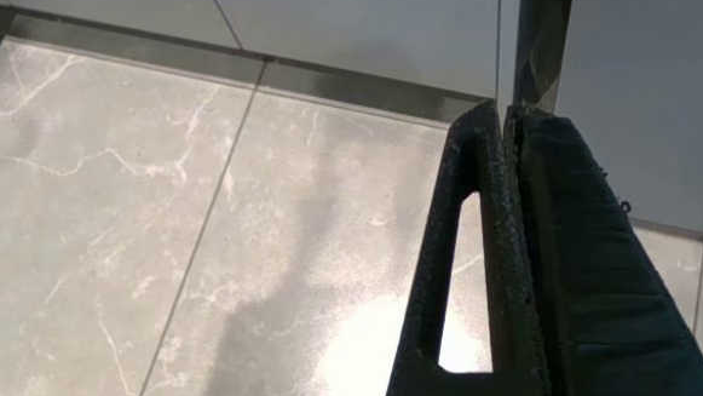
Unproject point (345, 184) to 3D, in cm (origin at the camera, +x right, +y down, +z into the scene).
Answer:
(-0.6, -1.7, 93.6)

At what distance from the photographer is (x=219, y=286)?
0.933 metres

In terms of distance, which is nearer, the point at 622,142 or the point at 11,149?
the point at 622,142

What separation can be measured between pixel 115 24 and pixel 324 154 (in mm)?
303

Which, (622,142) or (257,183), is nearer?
(622,142)

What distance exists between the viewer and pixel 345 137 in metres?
0.951

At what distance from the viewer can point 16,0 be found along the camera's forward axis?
1.008m

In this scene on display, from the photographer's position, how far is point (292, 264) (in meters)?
0.923

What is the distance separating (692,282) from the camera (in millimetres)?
831

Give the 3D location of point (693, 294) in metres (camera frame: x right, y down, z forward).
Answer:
(0.375, 0.107, 0.829)

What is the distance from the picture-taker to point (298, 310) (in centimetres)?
90.9

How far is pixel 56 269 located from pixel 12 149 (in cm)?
16.9

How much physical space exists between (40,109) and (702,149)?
0.792 m

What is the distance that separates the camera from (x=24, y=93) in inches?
40.98

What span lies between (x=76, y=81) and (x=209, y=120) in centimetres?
18.6

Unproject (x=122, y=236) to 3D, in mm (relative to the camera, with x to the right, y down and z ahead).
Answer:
(-268, 44, 972)

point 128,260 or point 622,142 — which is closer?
point 622,142

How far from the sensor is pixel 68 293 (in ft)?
3.165

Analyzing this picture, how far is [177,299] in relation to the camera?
939mm

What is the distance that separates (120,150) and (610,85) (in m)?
0.631

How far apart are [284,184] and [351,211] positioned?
3.46 inches
